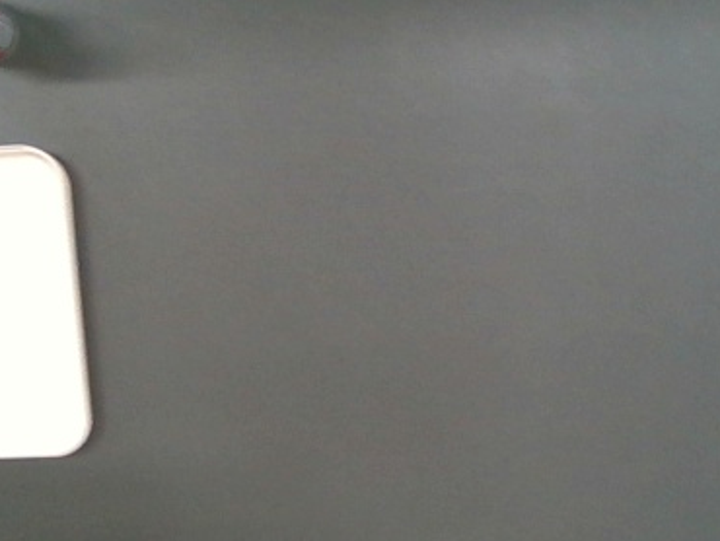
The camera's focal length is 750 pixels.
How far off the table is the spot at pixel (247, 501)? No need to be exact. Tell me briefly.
The spot at pixel (247, 501) is 0 centimeters above the table.
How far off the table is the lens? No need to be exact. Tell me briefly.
The camera is 63 centimeters above the table.
